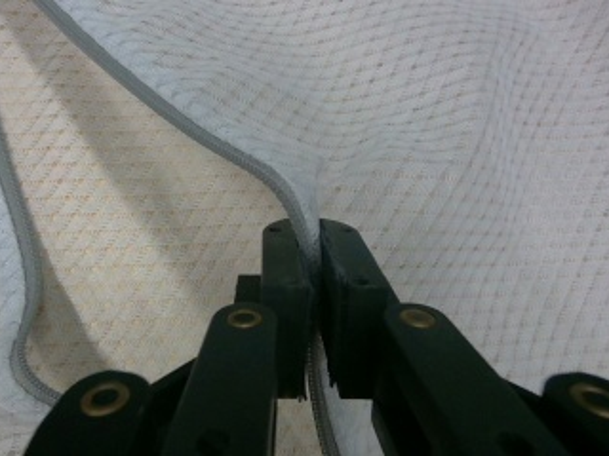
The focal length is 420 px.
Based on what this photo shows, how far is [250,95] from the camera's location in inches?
6.21

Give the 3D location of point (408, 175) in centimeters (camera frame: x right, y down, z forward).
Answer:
(3.9, -2.0, 16.2)

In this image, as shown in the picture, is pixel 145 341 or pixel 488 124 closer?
pixel 145 341

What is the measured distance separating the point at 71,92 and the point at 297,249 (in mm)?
116

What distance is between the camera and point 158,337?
13.3 centimetres

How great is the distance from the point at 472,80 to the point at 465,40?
0.02 metres

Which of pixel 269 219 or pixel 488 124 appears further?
pixel 488 124

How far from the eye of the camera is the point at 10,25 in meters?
0.15

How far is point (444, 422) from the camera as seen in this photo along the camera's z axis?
2.03 inches

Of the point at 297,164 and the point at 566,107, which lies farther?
the point at 566,107

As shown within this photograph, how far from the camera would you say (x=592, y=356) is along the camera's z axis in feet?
0.52

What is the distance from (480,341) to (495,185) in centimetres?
6.1

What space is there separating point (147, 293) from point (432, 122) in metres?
0.13

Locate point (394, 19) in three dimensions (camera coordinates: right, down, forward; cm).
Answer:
(3.7, -8.7, 17.6)

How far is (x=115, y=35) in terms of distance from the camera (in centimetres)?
14.7

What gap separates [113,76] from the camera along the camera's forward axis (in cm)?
14.4

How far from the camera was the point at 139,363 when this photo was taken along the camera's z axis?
0.428 feet

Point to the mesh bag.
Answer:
(484, 143)
